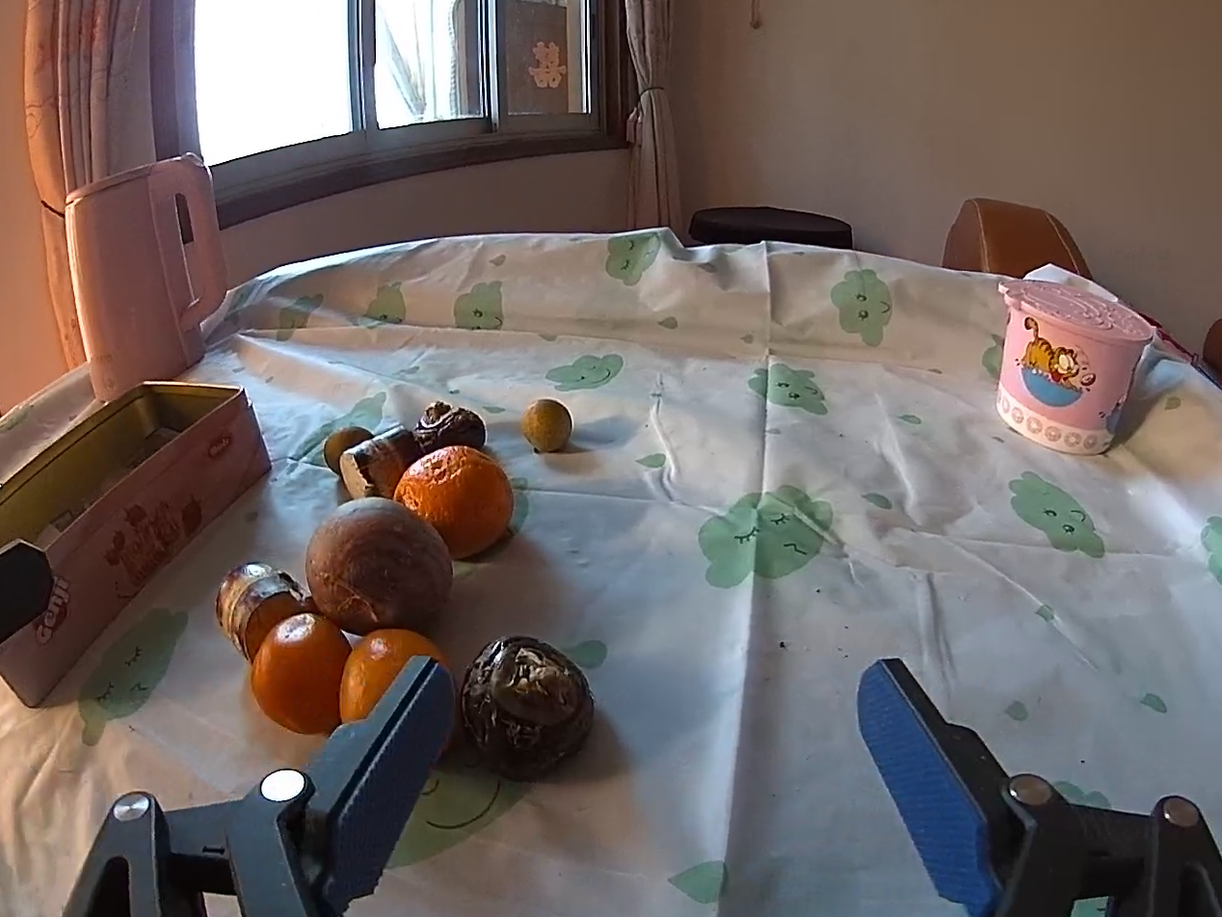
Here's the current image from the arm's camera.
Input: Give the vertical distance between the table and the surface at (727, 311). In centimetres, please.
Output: About 2.4 cm.
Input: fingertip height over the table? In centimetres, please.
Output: About 3.9 cm.
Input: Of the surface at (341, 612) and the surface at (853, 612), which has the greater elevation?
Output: The surface at (341, 612).
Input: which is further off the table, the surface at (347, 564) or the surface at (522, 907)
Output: The surface at (347, 564).
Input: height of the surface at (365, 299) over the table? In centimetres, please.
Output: About 3.0 cm.
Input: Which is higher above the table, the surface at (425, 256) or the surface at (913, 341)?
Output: The surface at (425, 256).
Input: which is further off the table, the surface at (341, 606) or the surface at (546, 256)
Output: The surface at (546, 256).
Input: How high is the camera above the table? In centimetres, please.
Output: About 14.3 cm.
